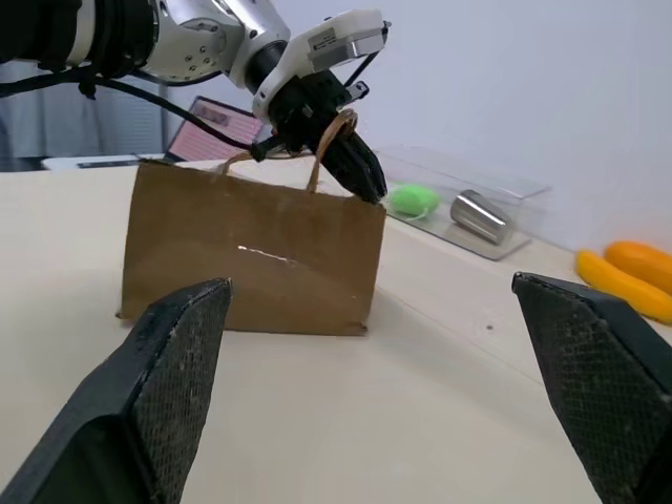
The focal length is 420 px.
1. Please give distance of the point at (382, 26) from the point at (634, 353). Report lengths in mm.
275mm
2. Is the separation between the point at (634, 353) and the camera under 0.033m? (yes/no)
No
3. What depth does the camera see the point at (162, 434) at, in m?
0.064m
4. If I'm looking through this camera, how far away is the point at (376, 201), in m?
0.337m
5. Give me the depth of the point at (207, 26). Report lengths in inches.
11.7in
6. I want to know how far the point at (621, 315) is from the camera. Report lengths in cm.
7.0cm
